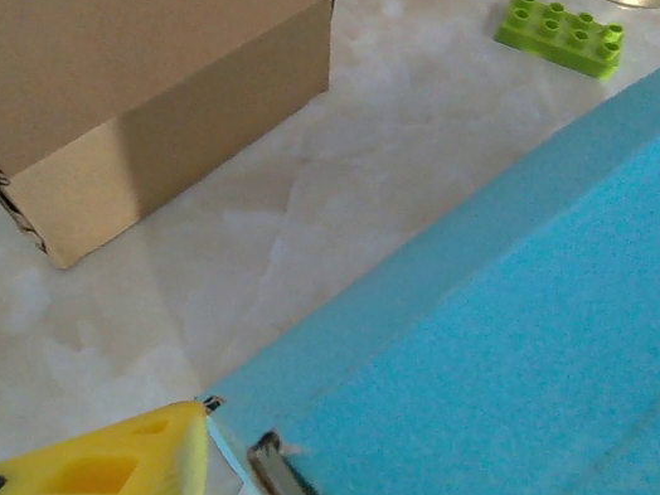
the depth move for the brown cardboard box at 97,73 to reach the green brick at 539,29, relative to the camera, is farther
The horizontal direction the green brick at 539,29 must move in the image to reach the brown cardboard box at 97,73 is left.
